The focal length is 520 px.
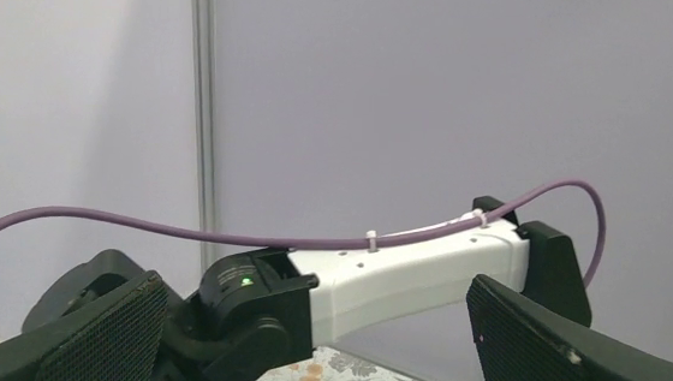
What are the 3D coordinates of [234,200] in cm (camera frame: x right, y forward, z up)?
(-22.0, 111.6, -2.2)

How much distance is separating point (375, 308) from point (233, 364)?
109 mm

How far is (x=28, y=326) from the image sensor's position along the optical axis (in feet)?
0.927

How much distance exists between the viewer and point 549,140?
0.789m

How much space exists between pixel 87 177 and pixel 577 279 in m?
0.777

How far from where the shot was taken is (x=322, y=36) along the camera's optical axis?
92.4 centimetres

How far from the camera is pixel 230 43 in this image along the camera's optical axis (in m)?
1.022

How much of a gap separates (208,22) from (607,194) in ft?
2.552

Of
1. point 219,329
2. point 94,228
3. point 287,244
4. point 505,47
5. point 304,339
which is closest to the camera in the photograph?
point 219,329

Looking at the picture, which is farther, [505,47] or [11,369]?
[505,47]

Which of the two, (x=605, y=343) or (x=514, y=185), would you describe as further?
(x=514, y=185)

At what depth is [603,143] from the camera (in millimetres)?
755

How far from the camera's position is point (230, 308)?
12.38 inches

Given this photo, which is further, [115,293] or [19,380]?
[115,293]

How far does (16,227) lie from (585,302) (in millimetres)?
778

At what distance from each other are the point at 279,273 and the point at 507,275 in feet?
0.576

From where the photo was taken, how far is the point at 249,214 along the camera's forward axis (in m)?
1.107

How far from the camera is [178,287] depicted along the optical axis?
112.9cm

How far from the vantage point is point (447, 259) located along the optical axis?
376 mm

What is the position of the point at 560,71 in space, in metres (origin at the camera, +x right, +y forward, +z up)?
(0.324, 0.760, 0.171)

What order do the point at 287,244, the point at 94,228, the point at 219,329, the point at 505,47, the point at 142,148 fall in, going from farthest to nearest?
1. the point at 142,148
2. the point at 94,228
3. the point at 505,47
4. the point at 287,244
5. the point at 219,329

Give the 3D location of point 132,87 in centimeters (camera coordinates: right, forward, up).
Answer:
(-36.2, 91.7, 18.3)

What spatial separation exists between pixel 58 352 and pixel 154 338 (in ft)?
0.166
